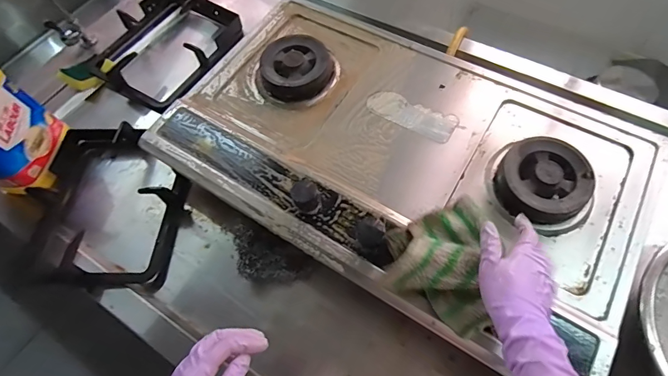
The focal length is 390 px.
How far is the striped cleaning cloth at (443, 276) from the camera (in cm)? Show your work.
Edges: (463, 196), (463, 338)
Actual size ≈ 17.4 cm
Size in pixels = 338 − 196 = 142 px
Distance = focal length × actual size ÷ size in pixels = 390 × 17.4 ÷ 142 = 47.8 cm
